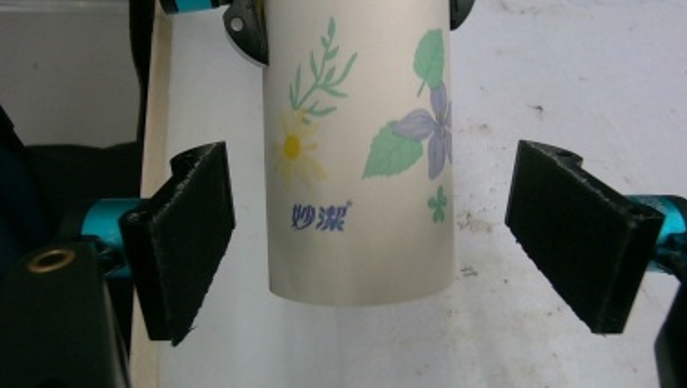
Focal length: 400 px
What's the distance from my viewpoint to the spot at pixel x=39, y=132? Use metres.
0.916 metres.
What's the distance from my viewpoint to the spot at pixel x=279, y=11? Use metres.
0.095 metres.
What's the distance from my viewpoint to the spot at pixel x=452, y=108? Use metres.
0.279 metres.
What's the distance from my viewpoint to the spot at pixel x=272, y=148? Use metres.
0.100 metres.
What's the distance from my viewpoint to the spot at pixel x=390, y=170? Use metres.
0.090 metres.
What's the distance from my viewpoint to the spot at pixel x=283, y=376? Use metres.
0.184 metres.
